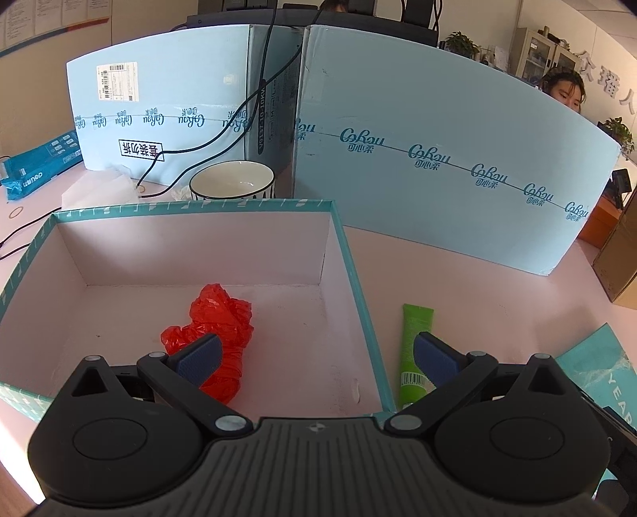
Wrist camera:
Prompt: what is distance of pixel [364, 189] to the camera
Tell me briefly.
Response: Measured from the camera, pixel [364, 189] is 0.385 metres away.

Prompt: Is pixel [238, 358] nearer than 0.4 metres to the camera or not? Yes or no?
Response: Yes

